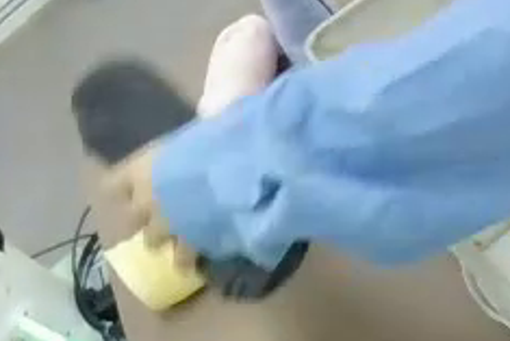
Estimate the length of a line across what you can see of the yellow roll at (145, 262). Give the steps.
Actual span ~ 8.6 cm
Opposite edges: (125, 241), (182, 301)
Span in pixels = sqrt((182 - 125)**2 + (301 - 241)**2) = 83 px
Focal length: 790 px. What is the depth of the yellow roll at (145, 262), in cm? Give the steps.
Distance = focal length * actual span / span in pixels = 790 * 8.6 / 83 = 81.9 cm
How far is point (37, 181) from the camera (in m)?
3.04
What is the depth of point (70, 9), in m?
3.97
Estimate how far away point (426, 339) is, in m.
0.66
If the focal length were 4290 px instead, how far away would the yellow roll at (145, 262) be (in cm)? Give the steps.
Distance = focal length * actual span / span in pixels = 4290 * 8.6 / 83 = 444.5 cm
